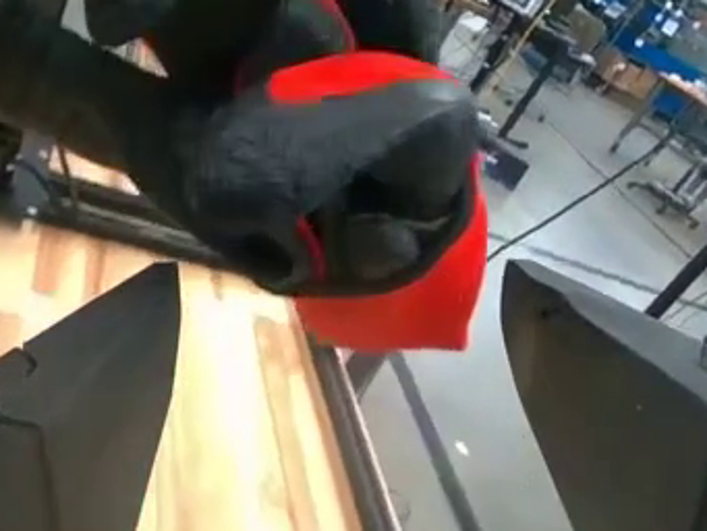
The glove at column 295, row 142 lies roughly 0.025 m from the fingertips.
